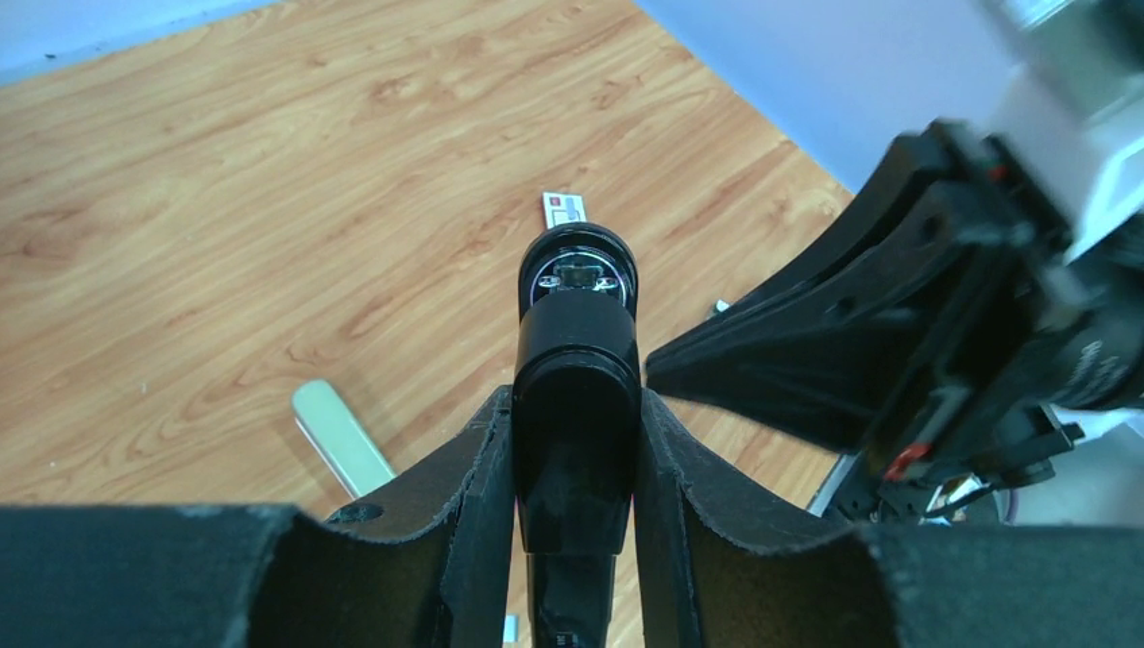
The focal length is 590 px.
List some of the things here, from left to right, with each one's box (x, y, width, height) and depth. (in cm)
pale green rectangular block: [291, 381, 104, 117]; 37.7 cm
small white card: [542, 192, 45, 38]; 55.3 cm

